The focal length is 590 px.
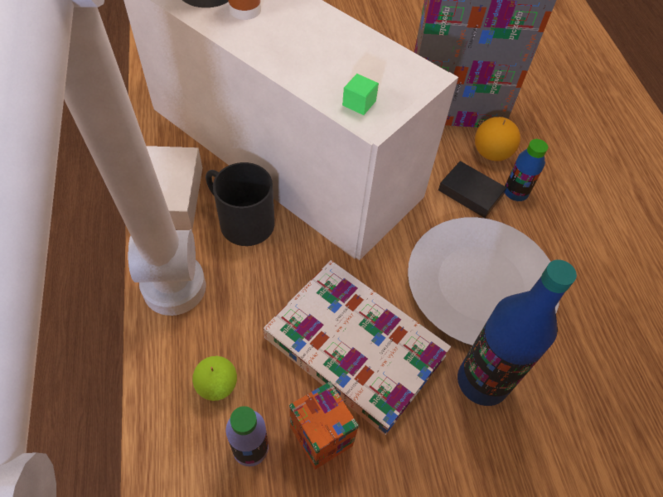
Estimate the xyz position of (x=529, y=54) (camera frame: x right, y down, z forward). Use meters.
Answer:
(0.331, -0.326, 0.985)

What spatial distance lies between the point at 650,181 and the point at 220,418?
0.858 m

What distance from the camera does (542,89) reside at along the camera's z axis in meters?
1.198

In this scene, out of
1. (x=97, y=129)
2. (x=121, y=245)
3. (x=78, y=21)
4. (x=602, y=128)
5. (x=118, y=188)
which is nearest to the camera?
(x=78, y=21)

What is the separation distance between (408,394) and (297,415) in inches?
6.56

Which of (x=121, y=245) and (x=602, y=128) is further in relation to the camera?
(x=121, y=245)

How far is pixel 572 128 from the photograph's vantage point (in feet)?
3.739

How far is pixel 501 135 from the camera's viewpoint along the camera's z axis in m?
1.025

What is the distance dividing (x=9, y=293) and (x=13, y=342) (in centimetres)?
3.1

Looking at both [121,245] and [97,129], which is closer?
[97,129]

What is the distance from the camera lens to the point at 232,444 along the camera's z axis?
0.695m

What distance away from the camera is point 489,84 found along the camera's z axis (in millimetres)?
1041

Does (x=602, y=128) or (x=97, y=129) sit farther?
(x=602, y=128)

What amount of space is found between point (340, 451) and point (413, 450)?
10.0 centimetres

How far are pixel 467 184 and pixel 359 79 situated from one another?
353 mm

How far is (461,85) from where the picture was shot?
1.046 metres

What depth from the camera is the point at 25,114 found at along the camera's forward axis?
0.384 metres

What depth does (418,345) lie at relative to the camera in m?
0.835

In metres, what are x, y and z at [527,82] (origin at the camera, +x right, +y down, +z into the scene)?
(0.403, -0.342, 1.209)

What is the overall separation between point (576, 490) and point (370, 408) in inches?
11.32

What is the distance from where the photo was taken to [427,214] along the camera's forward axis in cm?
100.8

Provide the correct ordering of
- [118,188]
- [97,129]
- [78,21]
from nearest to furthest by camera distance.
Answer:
1. [78,21]
2. [97,129]
3. [118,188]

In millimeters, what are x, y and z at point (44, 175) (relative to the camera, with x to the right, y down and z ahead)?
(-192, -49, 394)
